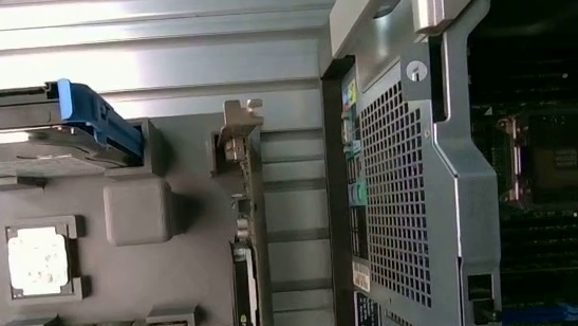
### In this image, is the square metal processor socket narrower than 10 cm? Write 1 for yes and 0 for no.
1

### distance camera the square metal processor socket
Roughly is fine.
31 cm.

